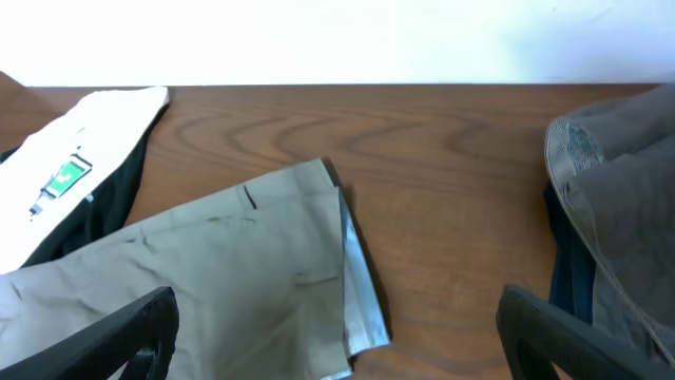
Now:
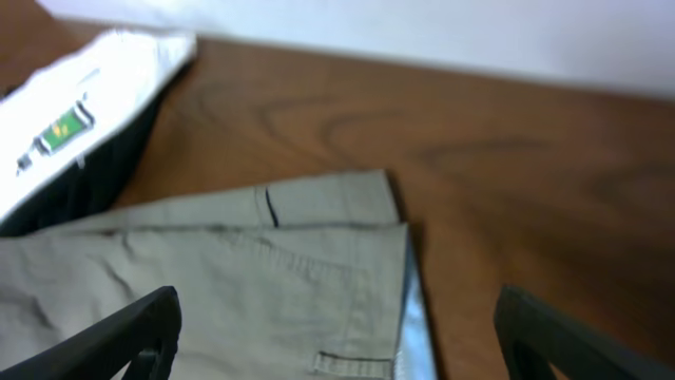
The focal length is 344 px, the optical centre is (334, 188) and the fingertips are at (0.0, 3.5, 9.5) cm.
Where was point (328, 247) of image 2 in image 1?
[291, 212]
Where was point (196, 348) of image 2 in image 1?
[213, 296]
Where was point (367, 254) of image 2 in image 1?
[316, 210]
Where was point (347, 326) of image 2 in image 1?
[311, 255]
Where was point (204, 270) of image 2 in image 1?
[209, 247]
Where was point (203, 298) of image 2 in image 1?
[211, 266]
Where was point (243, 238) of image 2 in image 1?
[233, 220]
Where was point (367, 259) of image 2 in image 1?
[316, 213]
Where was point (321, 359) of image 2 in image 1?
[298, 277]
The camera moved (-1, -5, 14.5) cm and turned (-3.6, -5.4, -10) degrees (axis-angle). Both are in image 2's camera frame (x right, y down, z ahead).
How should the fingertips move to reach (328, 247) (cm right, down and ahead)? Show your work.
Match in image 1: (291, 212)
Lens distortion: small
Without the rotation = (291, 212) rotated by (3.6, 5.4, 10) degrees = (322, 185)
Disparity in y = 185 − 247 = -62 px
Pixels from centre = 185 − 188 = -3 px
Depth = (focal length × move down − pixels from centre × move ahead) ÷ disparity = (344 × (-5) − (-3) × 14.5) ÷ (-62) = (-1720 − (-43.5)) ÷ (-62) = -1676.5 ÷ (-62) = 27.0 cm
Right of the camera = (x − centre x) × depth ÷ focal length = (328 − 334) × 27.0 ÷ 344 = -0.5 cm
Down from the camera = (y − centre y) × depth ÷ focal length = (247 − 188) × 27.0 ÷ 344 = 4.6 cm
From the fingertips = (right, down, depth) − fingertips = (-0.5, 4.6, 27.0) − (0.0, 3.5, 9.5) = (-0.5, 1.1, 17.5) cm
Between the fingers? no
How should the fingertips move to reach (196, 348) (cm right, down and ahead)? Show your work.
Match in image 1: (213, 296)
Lens distortion: small
Without the rotation = (213, 296) rotated by (3.6, 5.4, 10) degrees = (236, 251)
Disparity in y = 251 − 348 = -97 px
Pixels from centre = 251 − 188 = 63 px
Depth = (focal length × move down − pixels from centre × move ahead) ÷ disparity = (344 × (-5) − 63 × 14.5) ÷ (-97) = (-1720 − 913.5) ÷ (-97) = -2633.5 ÷ (-97) = 27.1 cm
Right of the camera ≈ -11.0 cm
Down from the camera ≈ 12.8 cm
From the fingertips = (right, down, depth) − fingertips = (-11.0, 12.8, 27.1) − (0.0, 3.5, 9.5) = (-11.0, 9.3, 17.6) cm
Between the fingers? no
